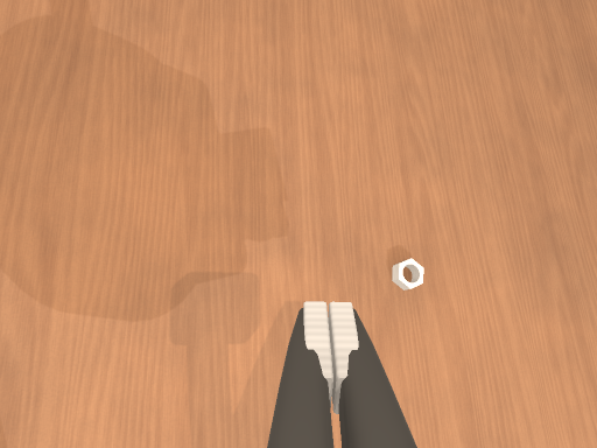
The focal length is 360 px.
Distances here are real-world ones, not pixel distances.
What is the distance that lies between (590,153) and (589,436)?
16.5 cm

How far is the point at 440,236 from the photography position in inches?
7.34

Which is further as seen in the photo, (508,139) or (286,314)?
(508,139)

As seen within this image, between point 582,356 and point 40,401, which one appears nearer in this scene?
point 40,401

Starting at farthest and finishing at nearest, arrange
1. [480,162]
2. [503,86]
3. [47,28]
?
[503,86] > [480,162] > [47,28]

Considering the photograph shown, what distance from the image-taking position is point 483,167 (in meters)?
0.206

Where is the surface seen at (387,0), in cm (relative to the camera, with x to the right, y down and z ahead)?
(5.6, -14.0, 22.4)

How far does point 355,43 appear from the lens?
20.8 cm

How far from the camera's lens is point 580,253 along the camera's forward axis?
0.205m

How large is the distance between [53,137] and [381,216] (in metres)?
0.155

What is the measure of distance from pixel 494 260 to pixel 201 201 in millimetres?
154

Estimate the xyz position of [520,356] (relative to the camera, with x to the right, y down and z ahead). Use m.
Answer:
(0.111, 0.066, 0.178)

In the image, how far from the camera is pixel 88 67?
167 millimetres

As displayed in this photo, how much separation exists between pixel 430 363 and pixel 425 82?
6.17 inches

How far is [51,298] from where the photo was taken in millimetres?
139

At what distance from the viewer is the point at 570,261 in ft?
0.661

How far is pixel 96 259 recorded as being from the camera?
146 mm
